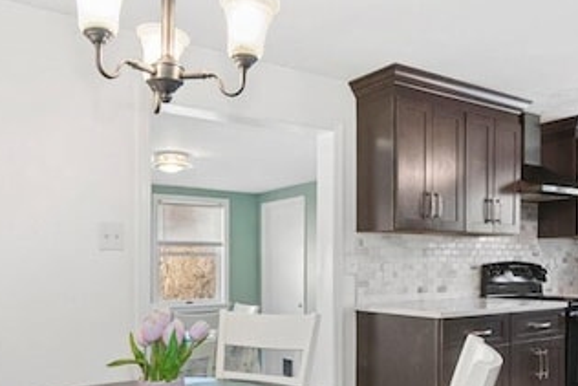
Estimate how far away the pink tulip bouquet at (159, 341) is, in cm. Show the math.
Edge pixels: (107, 366), (211, 328)
Physical span: about 28.3 cm
Span in pixels = sqrt((211 - 107)^2 + (366 - 328)^2) = 111 px
Focal length: about 550 px
Depth = focal length * physical span / span in pixels = 550 * 28.3 / 111 = 140.2 cm
